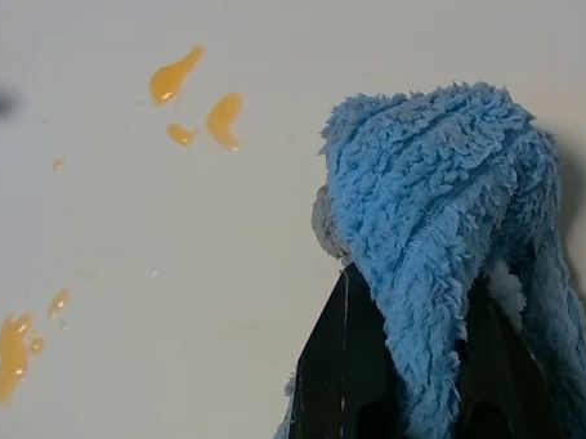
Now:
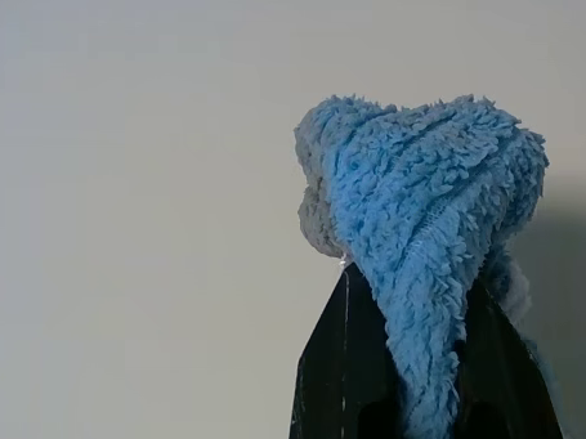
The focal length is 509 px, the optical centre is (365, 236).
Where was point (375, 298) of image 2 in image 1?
on the gripper
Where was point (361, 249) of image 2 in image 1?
moved
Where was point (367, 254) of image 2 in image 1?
moved
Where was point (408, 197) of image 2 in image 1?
moved
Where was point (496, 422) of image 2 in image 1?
on the gripper
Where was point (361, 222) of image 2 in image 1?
moved
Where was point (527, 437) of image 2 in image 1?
on the gripper
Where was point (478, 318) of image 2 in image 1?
on the gripper
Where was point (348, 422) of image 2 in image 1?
on the gripper
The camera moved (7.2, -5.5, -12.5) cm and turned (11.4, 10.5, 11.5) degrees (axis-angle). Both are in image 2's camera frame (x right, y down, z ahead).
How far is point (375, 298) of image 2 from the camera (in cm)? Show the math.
In image 1: it moves with the camera, so can't triangulate
Estimated depth ≈ 9.6 cm
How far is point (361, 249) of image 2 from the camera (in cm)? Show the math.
In image 1: it moved, so can't triangulate
Estimated depth ≈ 9.8 cm
